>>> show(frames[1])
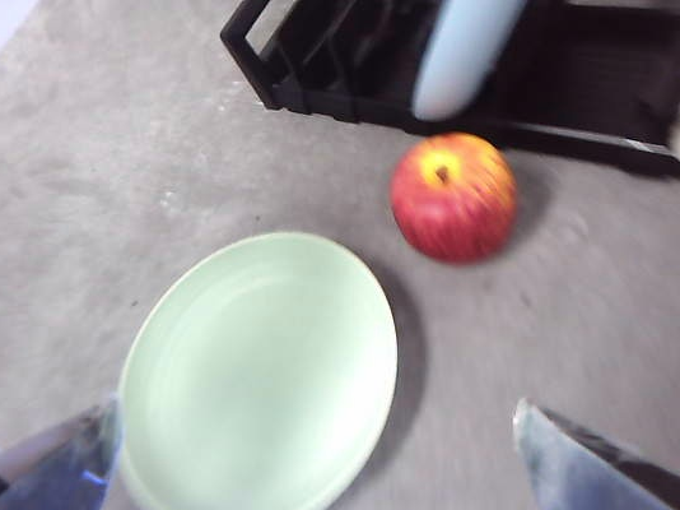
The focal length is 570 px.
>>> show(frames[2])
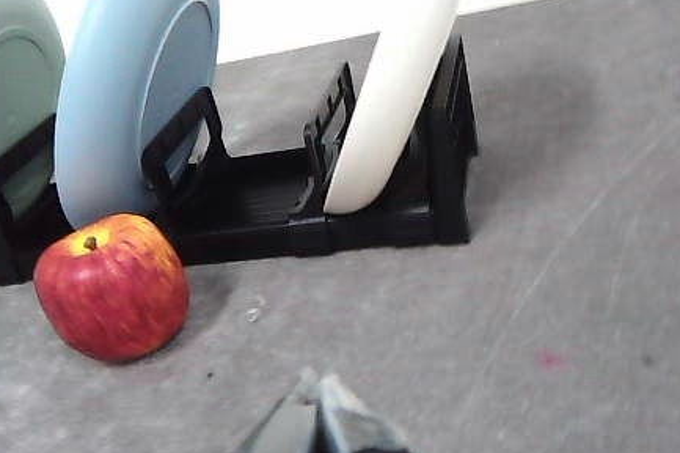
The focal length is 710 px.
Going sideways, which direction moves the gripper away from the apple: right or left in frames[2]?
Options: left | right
right
